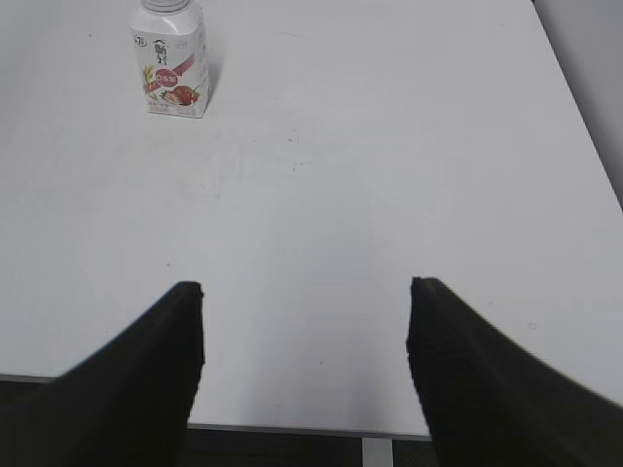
The bottle at (167, 28) sits 34.4 cm from the gripper's fingertips.
